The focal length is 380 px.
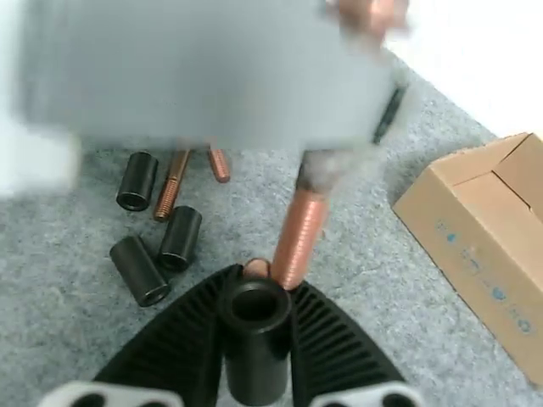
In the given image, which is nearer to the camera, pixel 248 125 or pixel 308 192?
pixel 248 125

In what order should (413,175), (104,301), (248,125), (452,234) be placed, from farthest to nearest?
(413,175) > (452,234) > (104,301) > (248,125)

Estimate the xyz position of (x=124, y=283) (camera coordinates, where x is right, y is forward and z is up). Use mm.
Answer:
(-82, 199, -41)

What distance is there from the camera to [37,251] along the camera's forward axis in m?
0.195

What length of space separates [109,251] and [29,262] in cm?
3.6

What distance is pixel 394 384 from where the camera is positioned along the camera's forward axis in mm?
77

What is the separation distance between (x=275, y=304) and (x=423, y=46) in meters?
0.450

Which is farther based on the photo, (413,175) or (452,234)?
(413,175)

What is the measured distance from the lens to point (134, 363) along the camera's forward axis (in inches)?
3.21

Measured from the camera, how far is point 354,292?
239 millimetres

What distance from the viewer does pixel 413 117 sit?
0.403 metres

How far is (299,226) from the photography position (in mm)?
98

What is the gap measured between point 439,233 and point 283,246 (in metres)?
0.197

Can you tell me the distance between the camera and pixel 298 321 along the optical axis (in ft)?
0.326

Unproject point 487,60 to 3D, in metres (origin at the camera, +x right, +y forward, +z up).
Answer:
(0.223, 0.418, 0.156)

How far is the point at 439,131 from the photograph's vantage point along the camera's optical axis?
0.403 metres

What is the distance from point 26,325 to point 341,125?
0.176 m

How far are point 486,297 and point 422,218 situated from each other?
65mm

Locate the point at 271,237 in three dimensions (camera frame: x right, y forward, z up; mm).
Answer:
(-7, 246, -22)

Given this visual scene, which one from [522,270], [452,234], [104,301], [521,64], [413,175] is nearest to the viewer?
[104,301]

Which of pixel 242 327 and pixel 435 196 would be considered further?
pixel 435 196

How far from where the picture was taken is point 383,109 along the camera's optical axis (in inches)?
3.10

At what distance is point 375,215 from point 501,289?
0.309 ft
